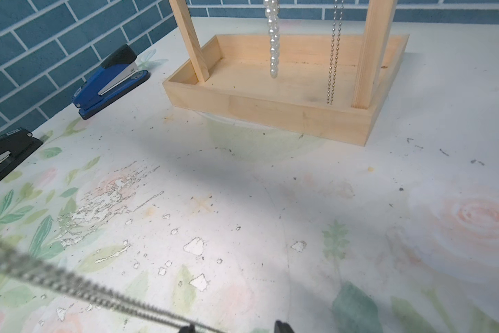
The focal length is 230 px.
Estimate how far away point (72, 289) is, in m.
0.240
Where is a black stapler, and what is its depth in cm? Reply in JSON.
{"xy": [18, 142], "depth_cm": 41.4}
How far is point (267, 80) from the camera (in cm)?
37.3
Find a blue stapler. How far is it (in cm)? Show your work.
Pixel: (119, 76)
Endpoints: (74, 105), (135, 62)
Apparent size = sqrt((135 - 74)**2 + (105 - 62)**2) = 75 px
Physical size ~ 14.0 cm
Depth = focal length * physical size / apparent size = 230 * 14.0 / 75 = 42.9 cm
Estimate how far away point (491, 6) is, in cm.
32.6
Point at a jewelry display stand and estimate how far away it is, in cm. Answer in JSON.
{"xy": [258, 104], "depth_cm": 29.6}
